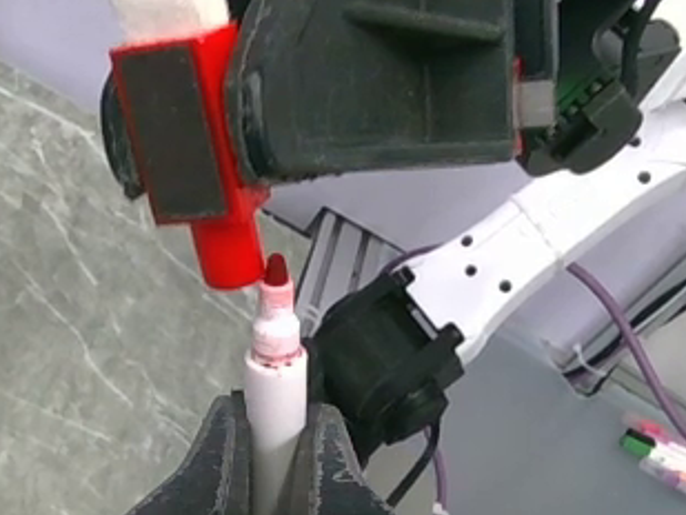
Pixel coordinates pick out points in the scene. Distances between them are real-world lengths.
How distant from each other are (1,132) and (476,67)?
589mm

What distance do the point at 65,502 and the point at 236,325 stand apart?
0.215m

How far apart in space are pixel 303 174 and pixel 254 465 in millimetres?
38

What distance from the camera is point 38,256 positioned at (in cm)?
60.1

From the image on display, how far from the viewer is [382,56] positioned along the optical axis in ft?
0.476

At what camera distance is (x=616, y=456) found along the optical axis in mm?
802

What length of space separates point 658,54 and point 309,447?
25.8 cm

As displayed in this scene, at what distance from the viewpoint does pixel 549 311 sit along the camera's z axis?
85.5cm

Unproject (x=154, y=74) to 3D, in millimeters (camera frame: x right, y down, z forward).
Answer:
(-22, -22, 104)

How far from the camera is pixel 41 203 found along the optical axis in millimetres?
640

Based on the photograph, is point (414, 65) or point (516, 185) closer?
point (414, 65)

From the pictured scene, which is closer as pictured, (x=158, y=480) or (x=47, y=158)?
(x=158, y=480)

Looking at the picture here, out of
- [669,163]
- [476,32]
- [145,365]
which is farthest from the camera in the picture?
[145,365]

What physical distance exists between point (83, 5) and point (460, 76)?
2.196ft

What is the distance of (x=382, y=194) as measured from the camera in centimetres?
82.7

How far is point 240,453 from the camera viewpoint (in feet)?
0.373

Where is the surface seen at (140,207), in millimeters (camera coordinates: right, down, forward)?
(-162, -39, 699)

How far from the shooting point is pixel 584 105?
0.295 meters

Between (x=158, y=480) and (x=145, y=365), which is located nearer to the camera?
(x=158, y=480)

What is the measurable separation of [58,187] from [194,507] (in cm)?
60.9

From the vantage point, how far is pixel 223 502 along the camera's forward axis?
0.314ft

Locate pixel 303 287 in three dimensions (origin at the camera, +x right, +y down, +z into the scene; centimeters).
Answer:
(-3.4, 2.6, 73.5)

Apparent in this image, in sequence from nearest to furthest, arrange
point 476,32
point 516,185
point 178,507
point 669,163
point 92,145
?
point 178,507 → point 476,32 → point 669,163 → point 92,145 → point 516,185
